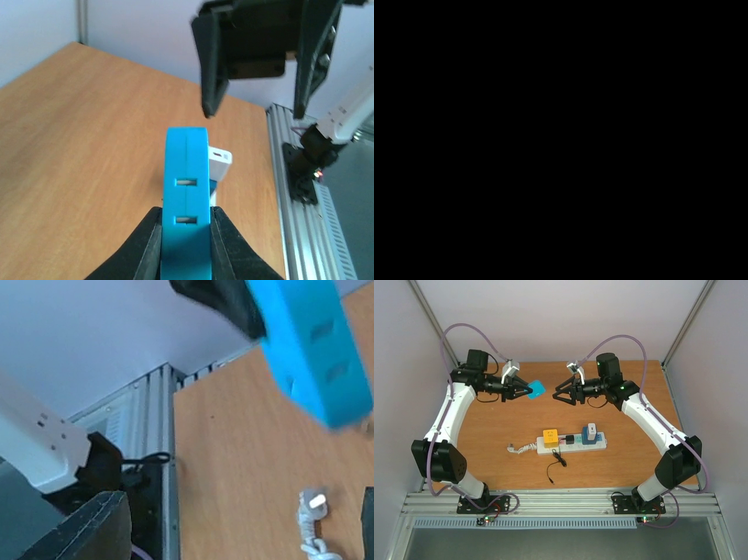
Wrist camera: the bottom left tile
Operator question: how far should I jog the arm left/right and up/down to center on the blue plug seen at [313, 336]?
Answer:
Right: 0.7 in, up: 1.0 in.
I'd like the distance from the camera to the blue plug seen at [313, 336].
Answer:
4.8 in.
